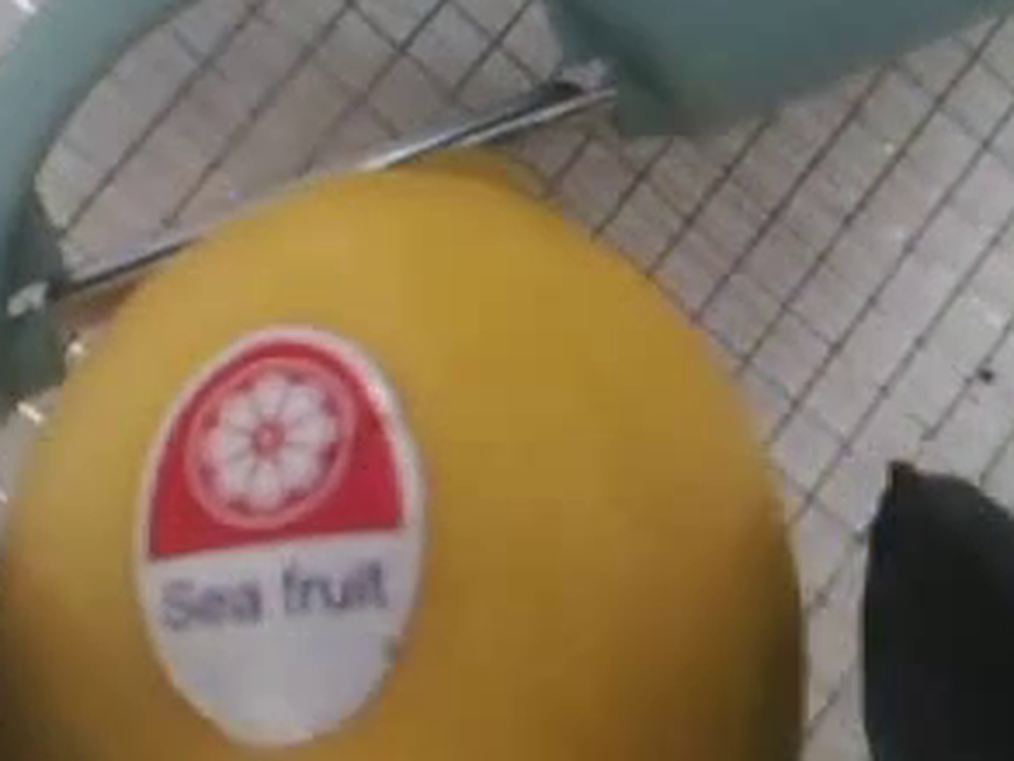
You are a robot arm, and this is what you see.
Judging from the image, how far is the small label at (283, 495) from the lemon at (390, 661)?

1.2 centimeters

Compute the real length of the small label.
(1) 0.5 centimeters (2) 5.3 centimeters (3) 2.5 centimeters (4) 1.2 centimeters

3

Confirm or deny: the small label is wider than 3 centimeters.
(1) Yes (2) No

2

